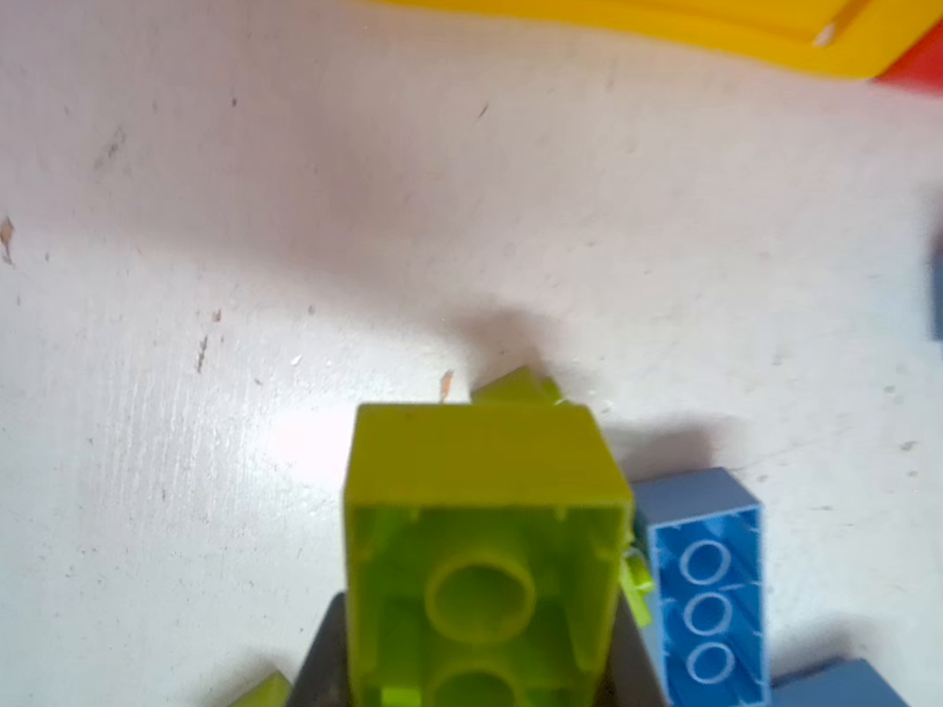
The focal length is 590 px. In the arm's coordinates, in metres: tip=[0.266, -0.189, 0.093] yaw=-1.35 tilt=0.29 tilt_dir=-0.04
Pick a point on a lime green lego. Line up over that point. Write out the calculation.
Lime green lego: at (481, 473)
Going straight down, the gripper lands at: (418, 637)
Gap right in the picture ≈ 0.006 m
Gap up in the picture ≈ 0.036 m
Picture right, in the arm's axes = (cos(yaw), sin(yaw)) = (cos(-1.35), sin(-1.35)) = (0.219, -0.976)
Picture up, in the arm's axes = (-sin(yaw), cos(yaw)) = (0.976, 0.219)
Move = gap right · picture right + gap up · picture up = 0.006 · (0.219, -0.976) + 0.036 · (0.976, 0.219) = (0.036, 0.002) m
Goal = tip + move = (0.266, -0.189) + (0.036, 0.002) = (0.302, -0.187) m
Distance to move = √(0.036² + 0.002²) = 0.036 m
Lined up before moving (within 0.02 m)? 0.036 ≥ 0.02, so no
